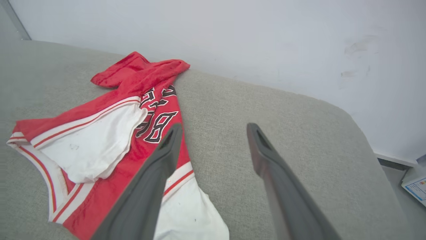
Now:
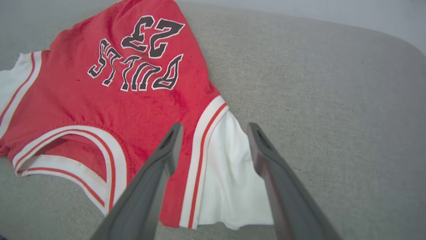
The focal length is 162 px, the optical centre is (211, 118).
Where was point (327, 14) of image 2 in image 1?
[280, 81]
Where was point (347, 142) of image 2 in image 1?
hidden
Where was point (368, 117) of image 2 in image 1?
[305, 176]
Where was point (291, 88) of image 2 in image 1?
[244, 150]
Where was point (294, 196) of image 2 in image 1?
on the gripper
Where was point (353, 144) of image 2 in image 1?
hidden
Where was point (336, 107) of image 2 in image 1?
hidden
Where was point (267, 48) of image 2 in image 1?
[227, 113]
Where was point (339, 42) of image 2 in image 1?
[284, 110]
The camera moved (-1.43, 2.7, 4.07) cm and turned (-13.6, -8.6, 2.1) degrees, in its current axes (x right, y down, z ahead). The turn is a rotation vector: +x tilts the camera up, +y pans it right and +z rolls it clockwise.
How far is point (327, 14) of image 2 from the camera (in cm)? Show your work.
Same point in image 1: (280, 81)
Lens distortion: too large to triangulate
Estimated depth ≈ 45.2 cm
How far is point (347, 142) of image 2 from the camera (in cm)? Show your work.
Same point in image 1: hidden, so can't triangulate
Estimated depth ≈ 18.2 cm
